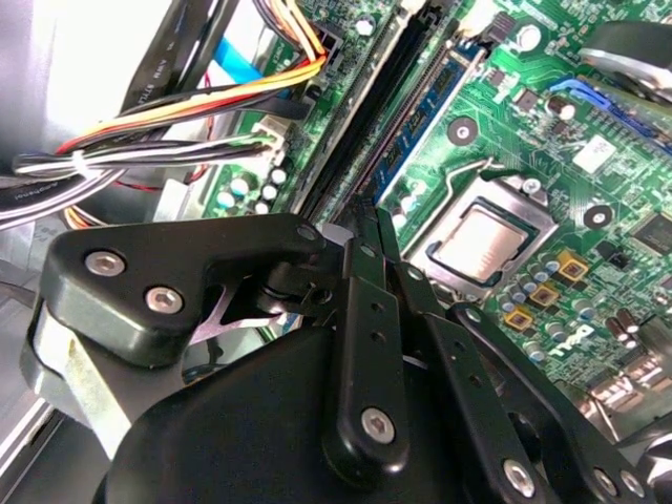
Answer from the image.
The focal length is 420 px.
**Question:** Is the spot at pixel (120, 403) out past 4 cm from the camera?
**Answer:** yep

